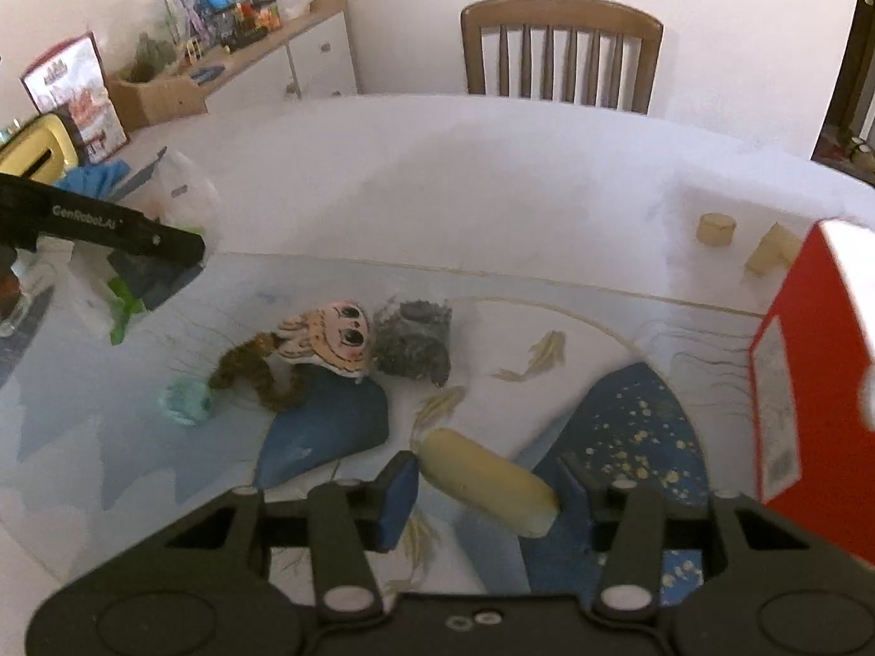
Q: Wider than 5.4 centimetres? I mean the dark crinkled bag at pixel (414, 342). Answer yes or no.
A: no
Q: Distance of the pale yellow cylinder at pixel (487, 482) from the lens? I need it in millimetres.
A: That's 134 millimetres.
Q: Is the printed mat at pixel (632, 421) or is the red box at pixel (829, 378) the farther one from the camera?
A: That would be the printed mat.
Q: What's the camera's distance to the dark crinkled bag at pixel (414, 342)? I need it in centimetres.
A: 25.2 centimetres or so.
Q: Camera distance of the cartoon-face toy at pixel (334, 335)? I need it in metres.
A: Approximately 0.256 metres.
